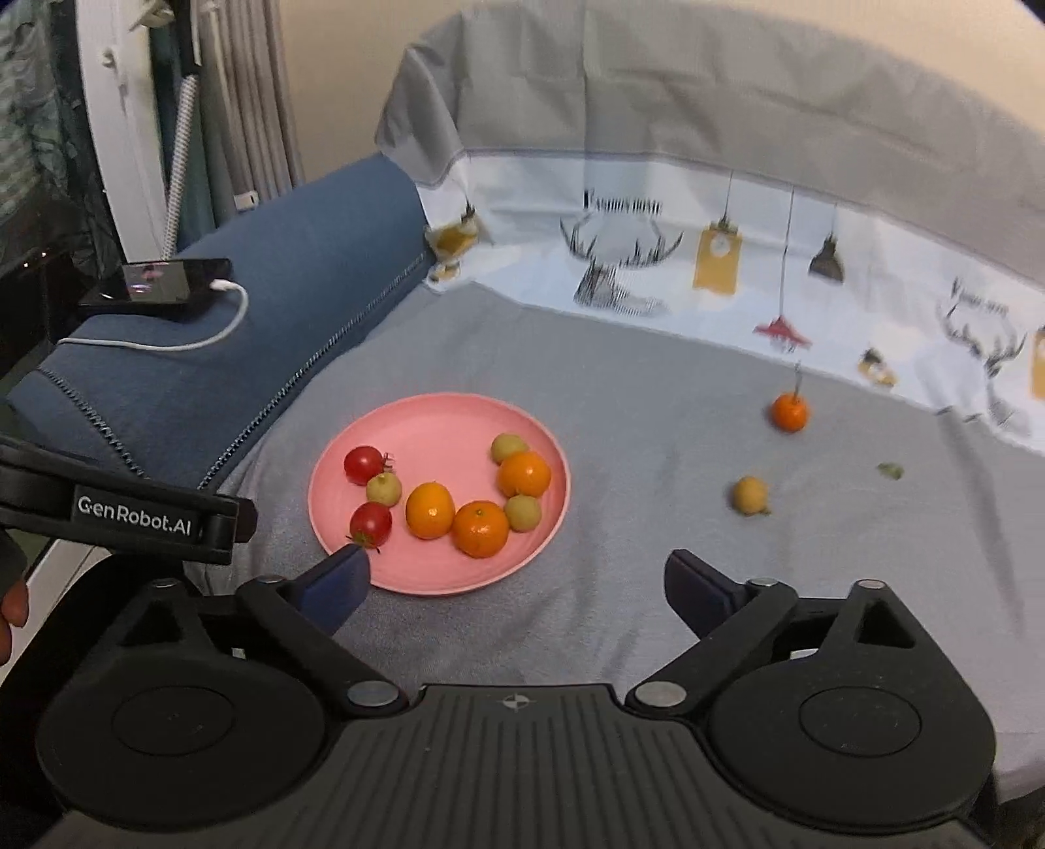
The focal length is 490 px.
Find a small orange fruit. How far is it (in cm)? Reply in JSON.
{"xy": [481, 523], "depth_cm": 32.4}
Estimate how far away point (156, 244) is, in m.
0.84
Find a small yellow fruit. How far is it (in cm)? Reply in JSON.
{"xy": [749, 490], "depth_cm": 35.7}
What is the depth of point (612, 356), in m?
0.52
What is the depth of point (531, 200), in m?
0.66
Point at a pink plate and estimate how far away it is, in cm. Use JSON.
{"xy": [437, 437], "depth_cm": 41.4}
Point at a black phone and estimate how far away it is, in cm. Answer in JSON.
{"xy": [164, 287], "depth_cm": 31.5}
